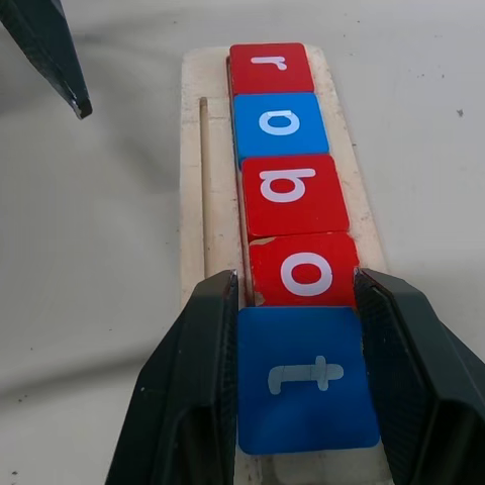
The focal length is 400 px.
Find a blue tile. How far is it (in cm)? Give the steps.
Location: (280, 123)
Opposite edges: (235, 131), (321, 118)
Span in the image = √((321 - 235)² + (131 - 118)²) = 87 px
True span ≈ 3.2 cm
Depth = focal length × true span / span in the image = 400 × 3.2 / 87 = 14.7 cm
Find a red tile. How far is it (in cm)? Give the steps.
Location: (292, 193)
Opposite edges: (245, 199), (340, 190)
Span in the image = √((340 - 245)² + (199 - 190)²) = 95 px
True span ≈ 3.1 cm
Depth = focal length × true span / span in the image = 400 × 3.1 / 95 = 13.1 cm
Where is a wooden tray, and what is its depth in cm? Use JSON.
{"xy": [200, 212], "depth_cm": 13.2}
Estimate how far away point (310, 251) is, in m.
0.117
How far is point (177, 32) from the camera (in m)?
0.191
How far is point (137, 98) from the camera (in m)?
0.168
